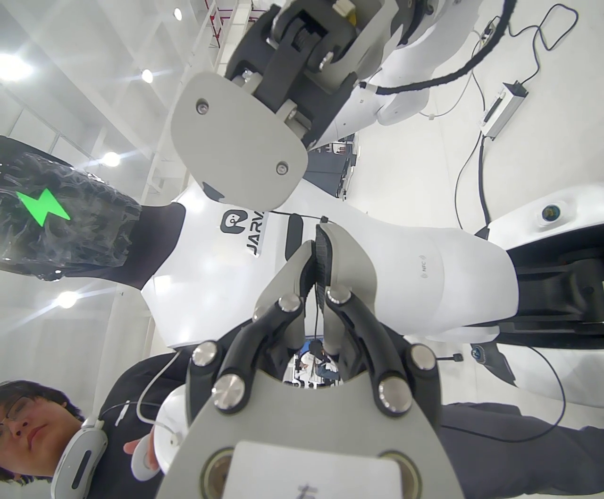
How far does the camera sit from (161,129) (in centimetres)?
409.7

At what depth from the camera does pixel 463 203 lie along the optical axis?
146.0 centimetres

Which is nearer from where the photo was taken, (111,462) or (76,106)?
(111,462)

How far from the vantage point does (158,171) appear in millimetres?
4180

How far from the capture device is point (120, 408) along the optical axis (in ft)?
1.651

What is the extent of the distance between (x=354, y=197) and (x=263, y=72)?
3773 mm

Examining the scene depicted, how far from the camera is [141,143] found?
372.3cm

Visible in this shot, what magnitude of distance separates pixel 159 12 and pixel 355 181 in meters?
4.466

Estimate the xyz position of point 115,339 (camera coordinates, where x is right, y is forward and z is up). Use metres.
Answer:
(-3.525, 3.735, -1.821)

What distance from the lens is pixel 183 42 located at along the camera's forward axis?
4.114 m

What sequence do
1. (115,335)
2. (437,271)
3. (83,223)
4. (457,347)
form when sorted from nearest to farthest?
1. (83,223)
2. (437,271)
3. (457,347)
4. (115,335)

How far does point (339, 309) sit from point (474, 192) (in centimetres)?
164.1

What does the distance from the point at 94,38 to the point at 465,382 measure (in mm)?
5434

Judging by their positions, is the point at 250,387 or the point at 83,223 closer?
the point at 250,387

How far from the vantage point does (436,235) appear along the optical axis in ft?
1.381

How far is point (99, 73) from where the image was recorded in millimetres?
2857

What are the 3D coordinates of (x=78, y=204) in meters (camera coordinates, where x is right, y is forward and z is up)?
(-0.288, 0.253, 0.040)

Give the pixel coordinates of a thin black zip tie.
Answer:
(297, 216)
